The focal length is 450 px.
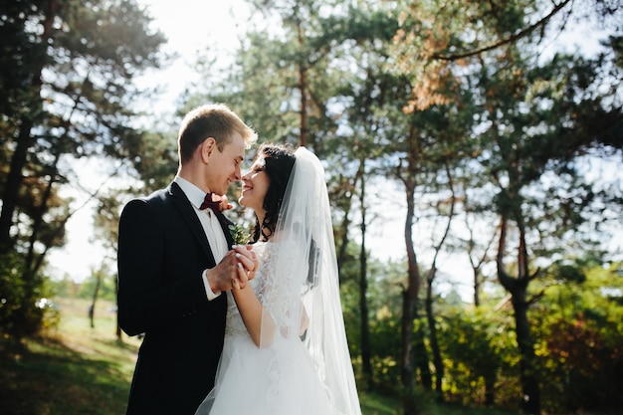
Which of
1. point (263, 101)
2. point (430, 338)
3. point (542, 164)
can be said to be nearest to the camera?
point (542, 164)

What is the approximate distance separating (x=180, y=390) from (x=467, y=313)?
1690 cm

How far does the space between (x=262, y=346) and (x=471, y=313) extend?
16535 mm

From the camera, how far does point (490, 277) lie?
22203 millimetres

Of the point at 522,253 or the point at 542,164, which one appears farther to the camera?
the point at 522,253

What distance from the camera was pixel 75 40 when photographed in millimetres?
12727

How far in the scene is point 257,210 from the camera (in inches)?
128

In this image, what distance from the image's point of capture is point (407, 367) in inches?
475

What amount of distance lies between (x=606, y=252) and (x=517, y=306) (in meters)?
3.14

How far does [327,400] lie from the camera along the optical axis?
2.69 meters

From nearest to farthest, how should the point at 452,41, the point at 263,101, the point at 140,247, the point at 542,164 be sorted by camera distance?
the point at 140,247, the point at 452,41, the point at 542,164, the point at 263,101

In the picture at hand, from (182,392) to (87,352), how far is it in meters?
16.6

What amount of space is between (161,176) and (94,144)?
2.39 metres

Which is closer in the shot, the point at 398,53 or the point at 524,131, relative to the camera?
the point at 398,53

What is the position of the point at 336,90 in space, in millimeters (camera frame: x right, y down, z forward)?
(823, -3809, 14680)

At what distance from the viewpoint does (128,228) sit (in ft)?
7.36

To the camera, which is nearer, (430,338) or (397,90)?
(397,90)

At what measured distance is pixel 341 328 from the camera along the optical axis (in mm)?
3096

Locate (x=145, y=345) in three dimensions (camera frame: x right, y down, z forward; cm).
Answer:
(-85, 71, 231)

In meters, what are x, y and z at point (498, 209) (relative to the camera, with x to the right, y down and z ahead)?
(5.00, 0.05, 12.12)

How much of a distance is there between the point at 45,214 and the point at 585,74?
58.9ft

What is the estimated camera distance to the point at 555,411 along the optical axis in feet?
42.6

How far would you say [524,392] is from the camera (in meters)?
13.2
